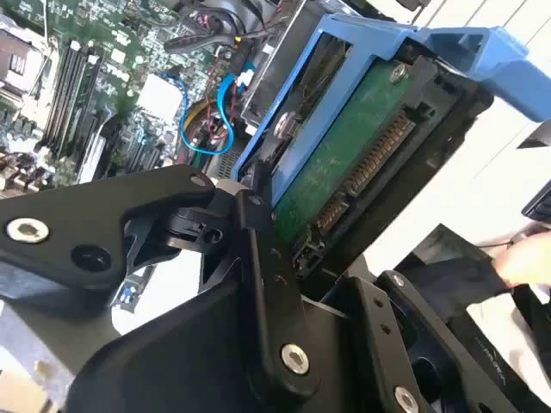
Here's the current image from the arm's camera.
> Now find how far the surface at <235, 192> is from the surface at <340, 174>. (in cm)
3.8 centimetres
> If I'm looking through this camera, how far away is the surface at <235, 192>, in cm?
12.1 centimetres
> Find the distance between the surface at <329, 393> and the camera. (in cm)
7.0 centimetres
